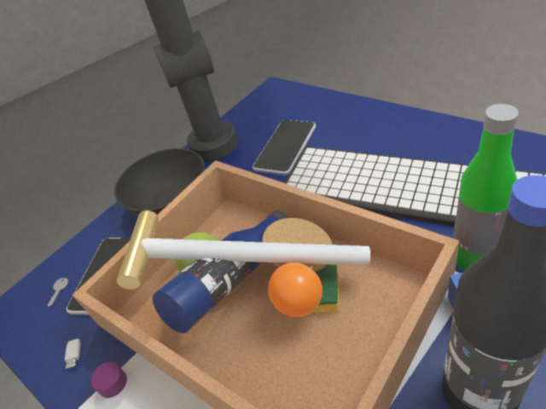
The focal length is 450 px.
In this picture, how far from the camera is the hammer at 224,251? Roughly 21.9 in from the viewpoint.
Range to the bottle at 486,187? The camera is 19.5 in from the bottle at 486,187.
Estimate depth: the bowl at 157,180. 33.4 in.
